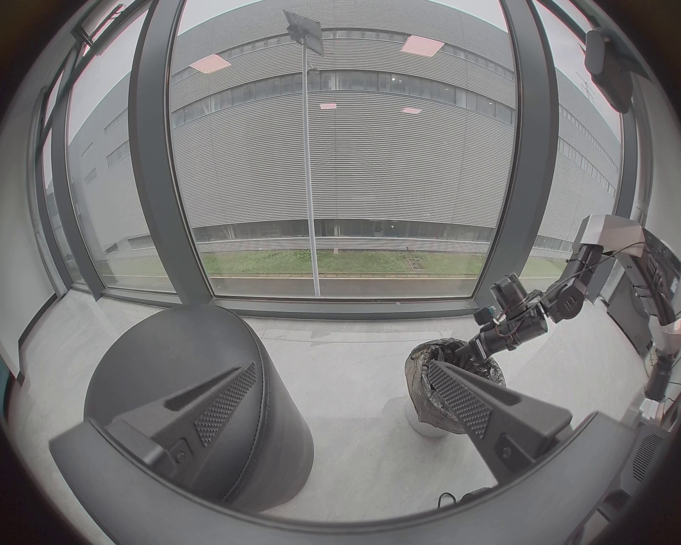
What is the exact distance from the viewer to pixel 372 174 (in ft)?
1.944

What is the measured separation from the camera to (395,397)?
20.84 inches

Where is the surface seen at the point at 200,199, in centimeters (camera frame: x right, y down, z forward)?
(-59.5, -31.4, 62.9)

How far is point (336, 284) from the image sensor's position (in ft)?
2.758

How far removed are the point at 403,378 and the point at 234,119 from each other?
1.114 m

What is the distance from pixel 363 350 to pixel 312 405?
0.940 feet

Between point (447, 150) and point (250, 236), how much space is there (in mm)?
841

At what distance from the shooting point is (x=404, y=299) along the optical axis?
0.876m

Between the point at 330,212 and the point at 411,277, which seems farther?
the point at 411,277

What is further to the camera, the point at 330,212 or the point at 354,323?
the point at 354,323

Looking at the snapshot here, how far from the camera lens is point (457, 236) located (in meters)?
0.701

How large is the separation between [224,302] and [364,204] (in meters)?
0.834

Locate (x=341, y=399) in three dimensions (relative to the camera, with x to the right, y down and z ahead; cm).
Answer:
(0.2, 41.1, 53.2)

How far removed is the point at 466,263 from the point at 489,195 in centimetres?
32.8

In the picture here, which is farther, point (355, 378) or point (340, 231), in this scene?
point (340, 231)

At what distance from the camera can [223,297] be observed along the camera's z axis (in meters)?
0.888

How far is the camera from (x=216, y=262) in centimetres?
79.1

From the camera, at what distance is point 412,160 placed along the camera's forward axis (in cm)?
55.8

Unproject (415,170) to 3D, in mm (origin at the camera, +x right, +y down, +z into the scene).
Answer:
(266, -370, 576)

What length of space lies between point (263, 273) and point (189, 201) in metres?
0.475

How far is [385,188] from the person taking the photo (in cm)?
61.8
